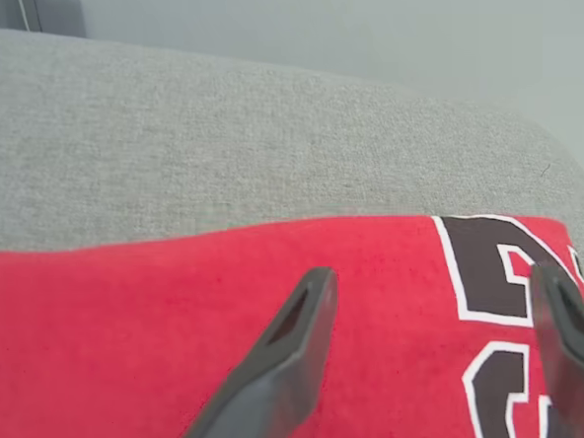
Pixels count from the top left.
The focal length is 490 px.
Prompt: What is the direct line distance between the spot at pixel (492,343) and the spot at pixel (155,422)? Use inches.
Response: 3.6

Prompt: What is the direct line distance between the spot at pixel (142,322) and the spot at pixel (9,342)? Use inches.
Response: 1.2

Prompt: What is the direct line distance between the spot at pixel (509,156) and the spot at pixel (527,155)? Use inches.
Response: 0.7

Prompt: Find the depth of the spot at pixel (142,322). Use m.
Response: 0.143

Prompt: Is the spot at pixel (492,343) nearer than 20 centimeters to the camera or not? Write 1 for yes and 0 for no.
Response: 1

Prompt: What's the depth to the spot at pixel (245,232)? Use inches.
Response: 6.3

